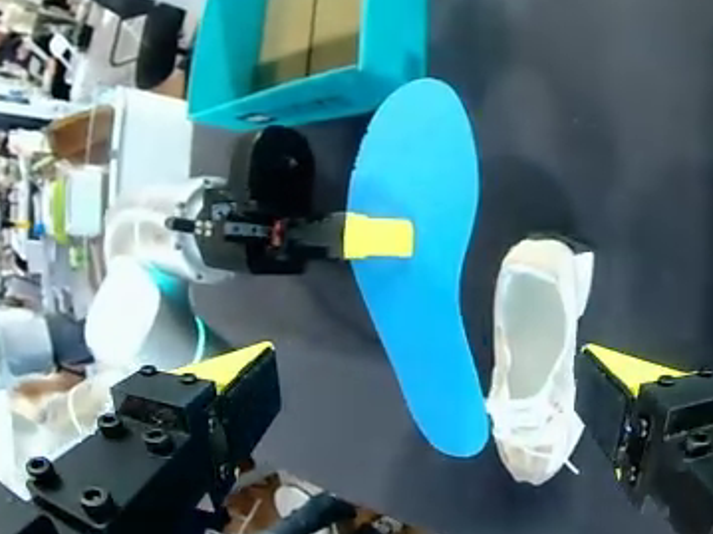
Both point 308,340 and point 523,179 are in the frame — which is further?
point 308,340

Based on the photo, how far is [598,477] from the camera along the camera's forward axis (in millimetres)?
408

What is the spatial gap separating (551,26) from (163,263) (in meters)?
0.497

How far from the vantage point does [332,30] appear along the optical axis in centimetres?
58.4

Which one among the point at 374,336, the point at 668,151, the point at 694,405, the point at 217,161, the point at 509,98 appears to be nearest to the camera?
the point at 694,405

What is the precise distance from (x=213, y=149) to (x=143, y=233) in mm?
497

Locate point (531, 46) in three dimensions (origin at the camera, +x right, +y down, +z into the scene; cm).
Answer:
(20.2, -25.9, 41.2)

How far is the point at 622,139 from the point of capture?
1.196ft

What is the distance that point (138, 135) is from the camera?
1.172 metres

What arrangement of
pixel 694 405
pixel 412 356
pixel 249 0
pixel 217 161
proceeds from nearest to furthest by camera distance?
pixel 694 405, pixel 412 356, pixel 249 0, pixel 217 161

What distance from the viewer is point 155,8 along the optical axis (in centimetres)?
165.0

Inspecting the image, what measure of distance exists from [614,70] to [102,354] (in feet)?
2.004

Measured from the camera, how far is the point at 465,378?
247mm

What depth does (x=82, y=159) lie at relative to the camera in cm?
116.1

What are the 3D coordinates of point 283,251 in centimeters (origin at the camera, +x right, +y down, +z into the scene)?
(-5.0, -1.0, 28.3)

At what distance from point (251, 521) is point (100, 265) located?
1.767 m

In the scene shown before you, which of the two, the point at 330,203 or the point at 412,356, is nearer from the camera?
the point at 412,356

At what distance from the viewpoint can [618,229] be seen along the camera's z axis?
1.246 feet

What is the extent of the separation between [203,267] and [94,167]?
1136 mm

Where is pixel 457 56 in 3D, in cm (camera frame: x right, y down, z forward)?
(12.4, -26.7, 47.2)

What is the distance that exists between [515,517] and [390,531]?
1.324 metres

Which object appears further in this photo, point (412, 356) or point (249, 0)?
point (249, 0)

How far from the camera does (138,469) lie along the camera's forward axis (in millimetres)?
58
